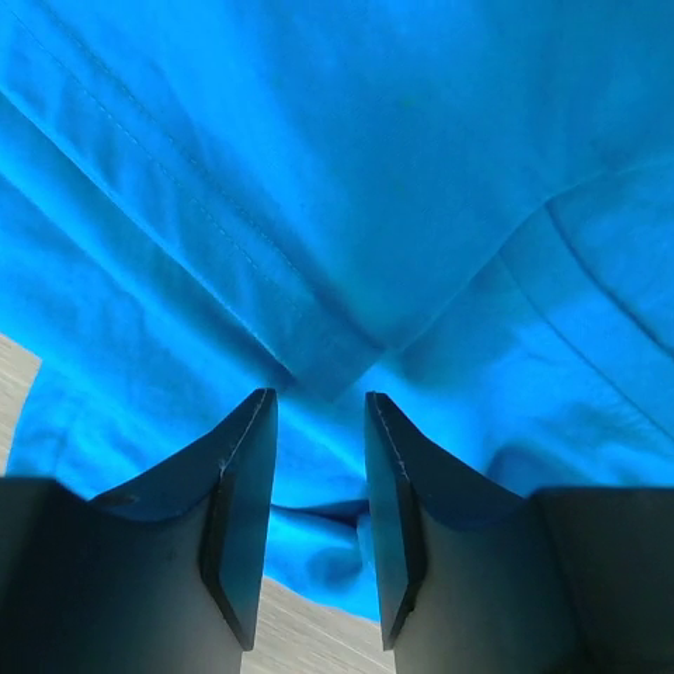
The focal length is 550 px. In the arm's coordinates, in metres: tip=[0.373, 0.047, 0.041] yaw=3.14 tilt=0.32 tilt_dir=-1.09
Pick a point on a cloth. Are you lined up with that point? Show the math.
Cloth: at (486, 211)
Spot straight below the gripper: (325, 374)
Error right in the image ≈ 0.039 m
Error up in the image ≈ 0.050 m
Image right, in the arm's axes = (cos(yaw), sin(yaw)) = (cos(3.14), sin(3.14)) = (-1.000, 0.002)
Image up, in the arm's axes = (-sin(yaw), cos(yaw)) = (-0.002, -1.000)
Move = error right · image right + error up · image up = 0.039 · (-1.000, 0.002) + 0.050 · (-0.002, -1.000) = (-0.039, -0.050) m
New position = tip + move = (0.373, 0.047) + (-0.039, -0.050) = (0.334, -0.003) m
Distance to move = √((-0.039)² + (-0.050)²) = 0.063 m
Lined up (within 0.02 m)? 0.063 ≥ 0.02, so no
